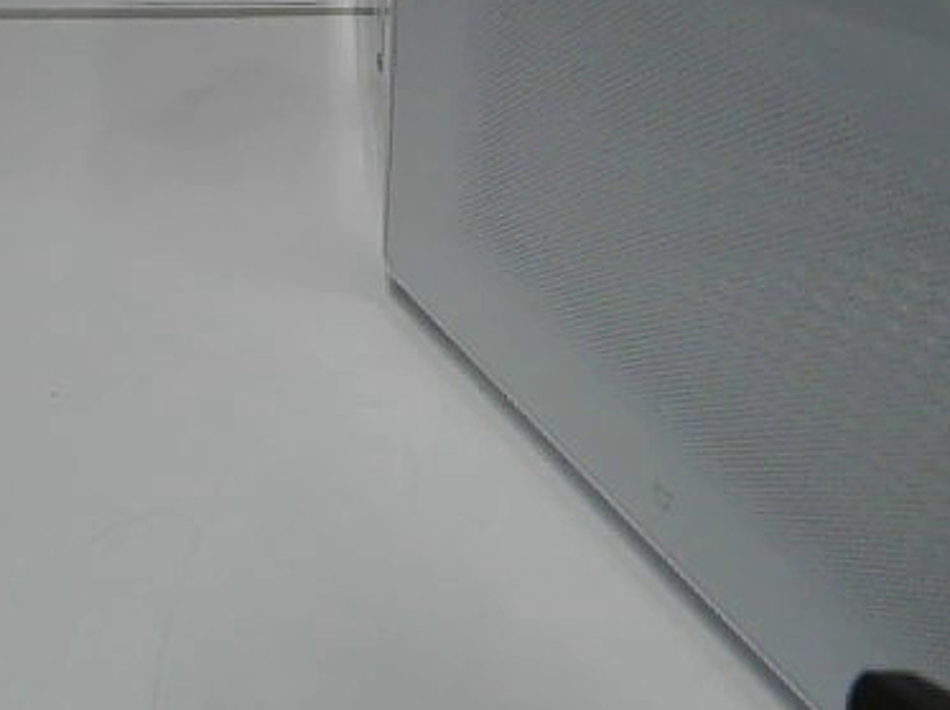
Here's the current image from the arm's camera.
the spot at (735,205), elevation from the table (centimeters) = 14.3
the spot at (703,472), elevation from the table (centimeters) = 5.3
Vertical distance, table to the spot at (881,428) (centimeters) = 11.5
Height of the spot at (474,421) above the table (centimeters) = 0.0
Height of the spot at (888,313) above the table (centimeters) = 14.5
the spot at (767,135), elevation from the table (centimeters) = 16.7
